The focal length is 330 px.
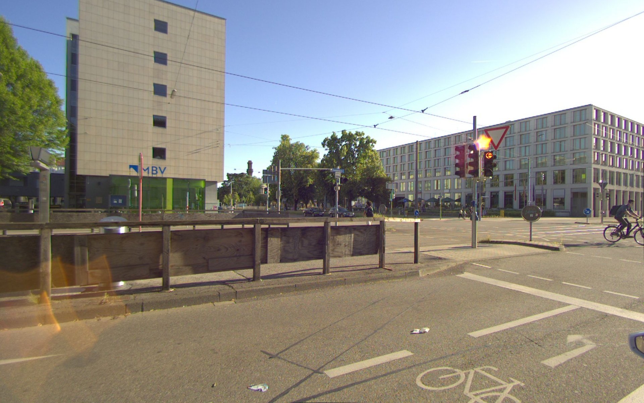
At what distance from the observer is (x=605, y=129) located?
242 feet

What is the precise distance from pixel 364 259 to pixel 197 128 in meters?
34.7

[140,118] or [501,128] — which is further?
[140,118]

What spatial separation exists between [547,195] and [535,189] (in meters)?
2.87

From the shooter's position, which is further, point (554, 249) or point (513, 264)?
point (554, 249)

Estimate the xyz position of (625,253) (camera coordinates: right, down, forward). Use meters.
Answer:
(9.53, 1.51, 10.45)

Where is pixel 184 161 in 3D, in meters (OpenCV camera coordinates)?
(-15.68, -4.57, 37.05)

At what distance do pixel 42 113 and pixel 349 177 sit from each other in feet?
146

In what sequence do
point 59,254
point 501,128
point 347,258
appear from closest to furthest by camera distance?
point 59,254
point 347,258
point 501,128

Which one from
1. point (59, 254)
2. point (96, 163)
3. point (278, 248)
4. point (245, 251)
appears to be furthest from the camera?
point (96, 163)

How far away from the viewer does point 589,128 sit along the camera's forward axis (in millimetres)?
69794

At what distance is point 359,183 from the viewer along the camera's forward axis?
2432 inches

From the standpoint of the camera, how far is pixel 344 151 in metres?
62.9

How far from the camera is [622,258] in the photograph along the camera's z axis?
9.52 m

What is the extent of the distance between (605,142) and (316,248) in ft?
306

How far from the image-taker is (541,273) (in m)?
7.30

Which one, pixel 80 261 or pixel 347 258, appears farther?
pixel 347 258

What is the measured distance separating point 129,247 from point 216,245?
1.25 metres

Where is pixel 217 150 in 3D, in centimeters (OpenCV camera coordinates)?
(-1257, -601, 3884)

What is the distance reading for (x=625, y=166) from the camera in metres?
79.9

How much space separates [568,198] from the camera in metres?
72.9

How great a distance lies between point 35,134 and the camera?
2390 cm

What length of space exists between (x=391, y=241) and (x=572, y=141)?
262 ft
